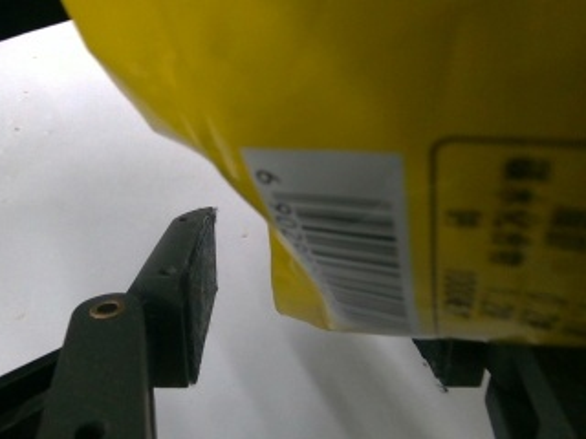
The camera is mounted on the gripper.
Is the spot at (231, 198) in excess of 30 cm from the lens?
No.
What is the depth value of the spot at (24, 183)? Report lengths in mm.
It's about 195 mm away.
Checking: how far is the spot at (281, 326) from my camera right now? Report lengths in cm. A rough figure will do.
That's 14 cm.
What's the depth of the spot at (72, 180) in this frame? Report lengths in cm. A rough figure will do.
The depth is 19 cm.
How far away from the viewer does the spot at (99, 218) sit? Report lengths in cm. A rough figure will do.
Looks like 18 cm.
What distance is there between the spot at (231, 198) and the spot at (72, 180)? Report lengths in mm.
Just about 85 mm.
